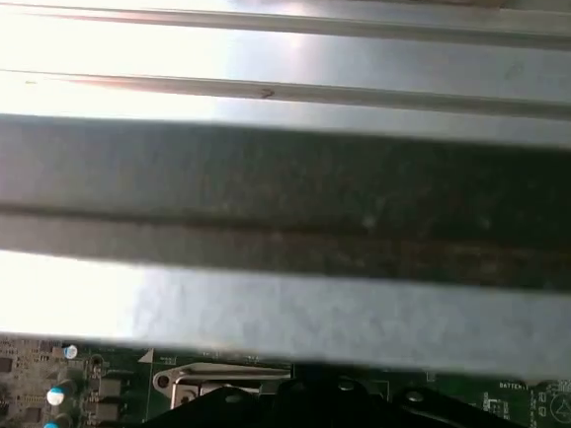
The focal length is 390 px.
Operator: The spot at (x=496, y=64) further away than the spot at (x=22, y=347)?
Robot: Yes
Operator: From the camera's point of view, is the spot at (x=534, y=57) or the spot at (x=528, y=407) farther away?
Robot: The spot at (x=534, y=57)
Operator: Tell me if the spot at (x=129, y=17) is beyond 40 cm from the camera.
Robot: No
